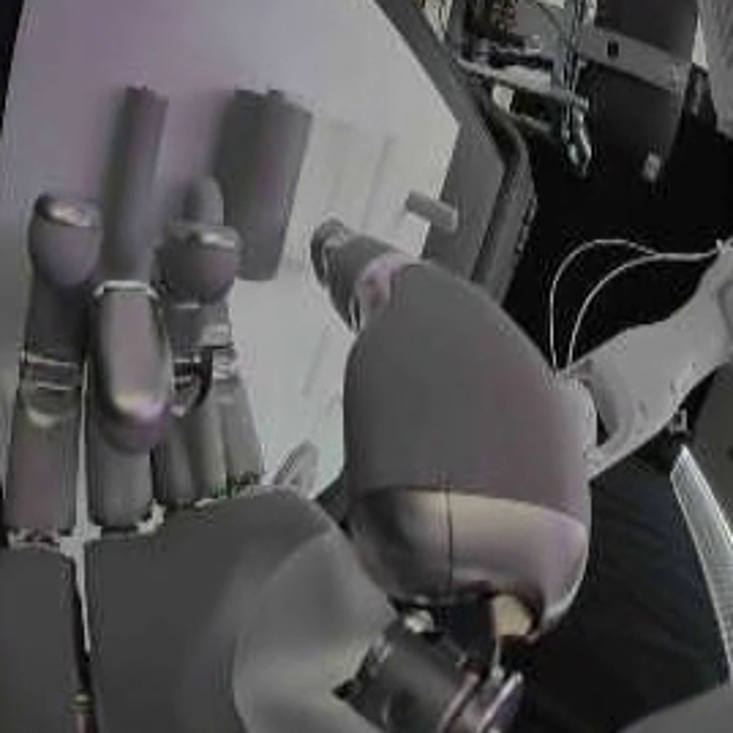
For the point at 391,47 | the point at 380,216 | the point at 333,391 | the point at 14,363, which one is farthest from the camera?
the point at 333,391

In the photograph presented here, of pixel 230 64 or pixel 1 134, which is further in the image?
pixel 230 64

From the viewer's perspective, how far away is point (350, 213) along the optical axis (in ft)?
0.754

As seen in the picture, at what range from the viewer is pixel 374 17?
0.572 ft

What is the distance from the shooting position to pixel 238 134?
0.437ft

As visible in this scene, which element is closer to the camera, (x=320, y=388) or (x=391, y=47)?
(x=391, y=47)

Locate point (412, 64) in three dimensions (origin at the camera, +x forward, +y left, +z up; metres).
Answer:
(0.231, -0.043, 0.172)

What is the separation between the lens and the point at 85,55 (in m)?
0.069

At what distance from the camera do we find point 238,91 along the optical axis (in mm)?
123

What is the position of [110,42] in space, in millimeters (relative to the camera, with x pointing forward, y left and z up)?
(73, 75, 79)

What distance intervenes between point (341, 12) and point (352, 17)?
0.011 m

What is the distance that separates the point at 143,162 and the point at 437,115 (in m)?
0.284

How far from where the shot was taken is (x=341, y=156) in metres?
0.199

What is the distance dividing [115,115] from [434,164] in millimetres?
305

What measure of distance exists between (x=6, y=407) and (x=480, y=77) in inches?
49.13

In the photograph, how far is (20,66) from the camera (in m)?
0.053

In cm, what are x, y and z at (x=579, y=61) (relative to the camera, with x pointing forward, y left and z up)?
(89.3, -70.5, 68.4)

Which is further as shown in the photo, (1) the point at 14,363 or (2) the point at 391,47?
(2) the point at 391,47

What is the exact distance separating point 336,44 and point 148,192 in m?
0.123

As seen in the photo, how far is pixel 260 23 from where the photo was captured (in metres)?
0.116

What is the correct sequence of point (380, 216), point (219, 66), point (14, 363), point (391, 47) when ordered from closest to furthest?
point (14, 363) → point (219, 66) → point (391, 47) → point (380, 216)

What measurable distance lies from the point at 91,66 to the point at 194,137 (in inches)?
1.87

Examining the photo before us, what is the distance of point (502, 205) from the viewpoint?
3.207 feet
